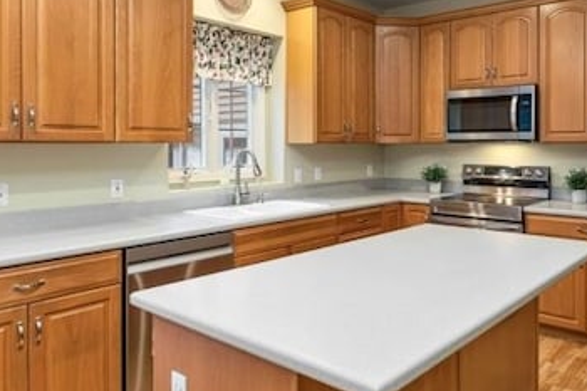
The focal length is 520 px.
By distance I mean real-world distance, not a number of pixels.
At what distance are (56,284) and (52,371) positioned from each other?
1.17ft

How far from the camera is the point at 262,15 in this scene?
380 centimetres

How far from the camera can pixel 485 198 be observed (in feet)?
12.9

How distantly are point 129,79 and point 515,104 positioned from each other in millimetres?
2612

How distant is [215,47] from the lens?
3595 mm

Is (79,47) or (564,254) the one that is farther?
(79,47)

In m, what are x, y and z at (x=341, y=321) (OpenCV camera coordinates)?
(0.13, 0.30, 1.31)

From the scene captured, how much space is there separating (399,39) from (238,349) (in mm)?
3548

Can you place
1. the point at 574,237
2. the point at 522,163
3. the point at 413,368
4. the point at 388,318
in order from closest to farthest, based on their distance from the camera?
the point at 413,368 < the point at 388,318 < the point at 574,237 < the point at 522,163

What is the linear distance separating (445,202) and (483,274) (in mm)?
2186

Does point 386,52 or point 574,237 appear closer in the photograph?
point 574,237

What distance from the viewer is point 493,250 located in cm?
201

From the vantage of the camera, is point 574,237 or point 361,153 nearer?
point 574,237

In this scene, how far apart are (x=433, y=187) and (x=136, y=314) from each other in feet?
9.17

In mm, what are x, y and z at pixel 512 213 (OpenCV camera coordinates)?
(1508, 130, 3405)

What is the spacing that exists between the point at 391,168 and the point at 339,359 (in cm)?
399

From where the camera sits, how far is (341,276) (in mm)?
1739

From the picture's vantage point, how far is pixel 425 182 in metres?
4.63

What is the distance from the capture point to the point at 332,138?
4.04 metres

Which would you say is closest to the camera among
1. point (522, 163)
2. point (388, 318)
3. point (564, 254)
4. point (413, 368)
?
point (413, 368)

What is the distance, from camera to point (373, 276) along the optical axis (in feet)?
5.64

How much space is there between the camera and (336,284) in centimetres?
164

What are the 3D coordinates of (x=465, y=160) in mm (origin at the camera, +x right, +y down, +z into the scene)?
(1510, -305, 4343)
